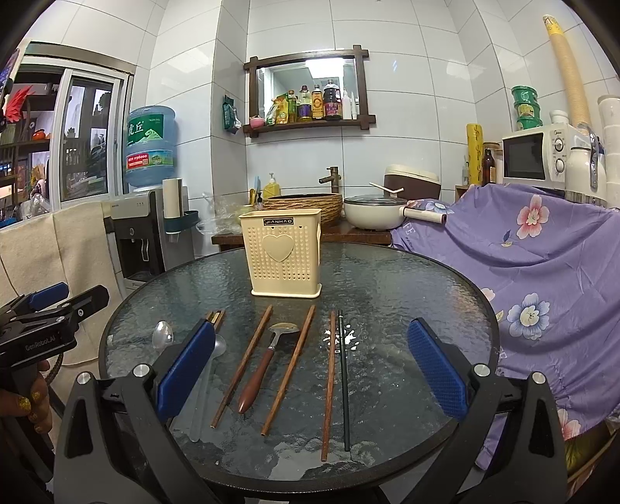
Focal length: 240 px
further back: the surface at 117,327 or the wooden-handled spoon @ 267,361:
surface at 117,327
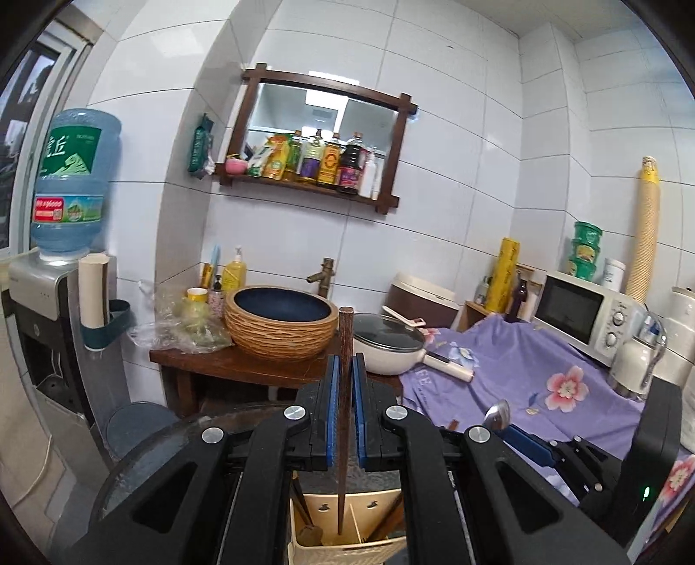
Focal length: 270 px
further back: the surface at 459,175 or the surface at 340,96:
surface at 459,175
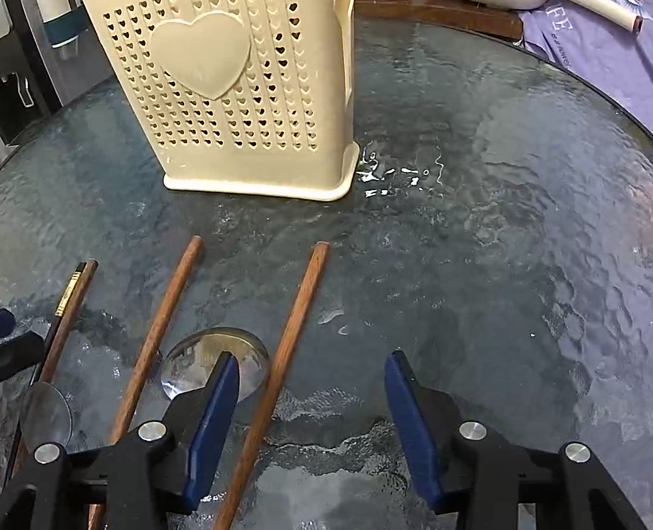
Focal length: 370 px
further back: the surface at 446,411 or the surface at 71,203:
surface at 71,203
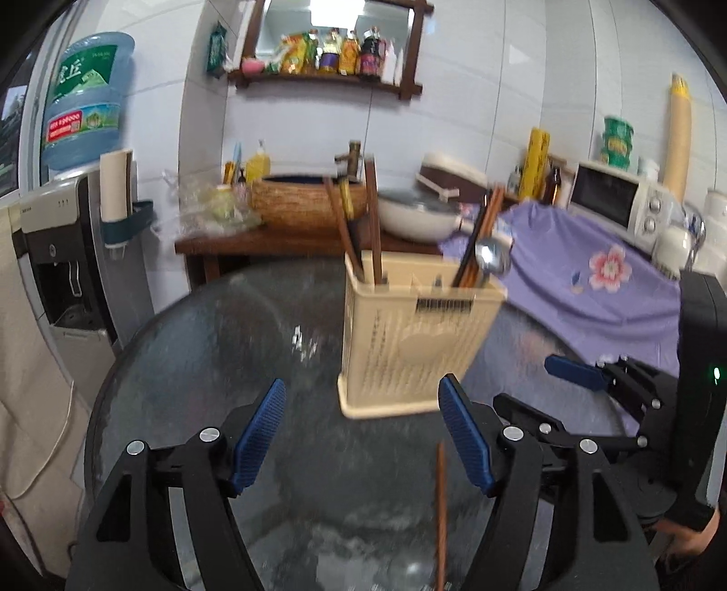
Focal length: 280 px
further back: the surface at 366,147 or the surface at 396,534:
surface at 366,147
